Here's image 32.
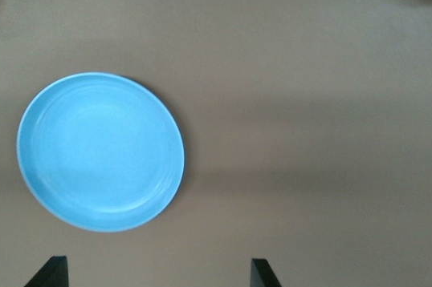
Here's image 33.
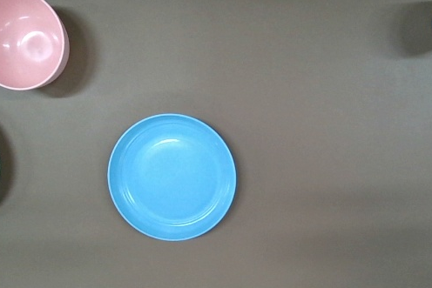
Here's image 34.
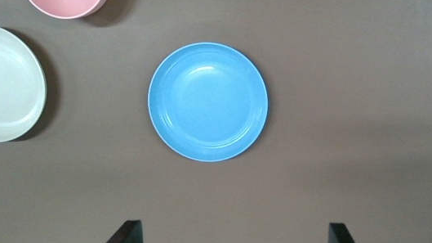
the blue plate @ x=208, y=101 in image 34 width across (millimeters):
203
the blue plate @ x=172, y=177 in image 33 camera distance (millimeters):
536
